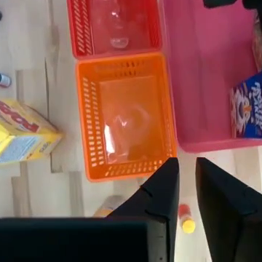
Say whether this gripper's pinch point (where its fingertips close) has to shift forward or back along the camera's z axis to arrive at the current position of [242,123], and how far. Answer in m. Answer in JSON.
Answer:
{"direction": "forward", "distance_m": 0.182}

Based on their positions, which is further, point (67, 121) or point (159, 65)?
point (67, 121)

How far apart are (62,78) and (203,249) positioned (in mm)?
327

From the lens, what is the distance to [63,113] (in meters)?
0.37

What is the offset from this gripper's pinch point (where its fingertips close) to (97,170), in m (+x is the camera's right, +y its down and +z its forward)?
(-0.070, 0.033, 0.213)

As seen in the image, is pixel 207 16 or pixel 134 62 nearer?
pixel 134 62

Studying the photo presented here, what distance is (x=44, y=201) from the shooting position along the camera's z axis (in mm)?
364

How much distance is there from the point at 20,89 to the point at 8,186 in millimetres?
142

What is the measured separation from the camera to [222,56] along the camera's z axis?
342 mm

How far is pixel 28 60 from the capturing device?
378mm

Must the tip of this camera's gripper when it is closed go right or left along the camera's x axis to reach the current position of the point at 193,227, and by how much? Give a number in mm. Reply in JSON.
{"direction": "right", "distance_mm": 46}

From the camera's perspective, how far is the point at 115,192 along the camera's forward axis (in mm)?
353

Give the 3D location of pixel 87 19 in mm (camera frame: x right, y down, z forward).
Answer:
(-62, -163, 361)

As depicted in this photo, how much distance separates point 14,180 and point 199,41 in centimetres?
34.0

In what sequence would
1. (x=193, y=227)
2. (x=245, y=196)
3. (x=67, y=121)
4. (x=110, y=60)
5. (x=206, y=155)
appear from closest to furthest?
(x=245, y=196), (x=193, y=227), (x=110, y=60), (x=206, y=155), (x=67, y=121)

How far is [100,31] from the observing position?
14.40 inches

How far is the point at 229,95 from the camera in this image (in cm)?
33.0

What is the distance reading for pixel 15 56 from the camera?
0.38 metres

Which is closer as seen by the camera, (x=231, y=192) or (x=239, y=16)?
(x=231, y=192)

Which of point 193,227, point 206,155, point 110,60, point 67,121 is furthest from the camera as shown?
point 67,121

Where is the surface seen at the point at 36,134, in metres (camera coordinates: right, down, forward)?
(-0.105, 0.004, 0.289)

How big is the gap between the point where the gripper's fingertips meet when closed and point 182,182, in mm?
248

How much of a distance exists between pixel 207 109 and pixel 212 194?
0.28m

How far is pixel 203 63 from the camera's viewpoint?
346 mm

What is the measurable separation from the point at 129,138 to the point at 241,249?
0.976 feet

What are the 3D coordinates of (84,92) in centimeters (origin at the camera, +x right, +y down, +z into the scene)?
(-5.8, -4.9, 31.8)

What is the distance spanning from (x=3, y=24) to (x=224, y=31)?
33.2cm
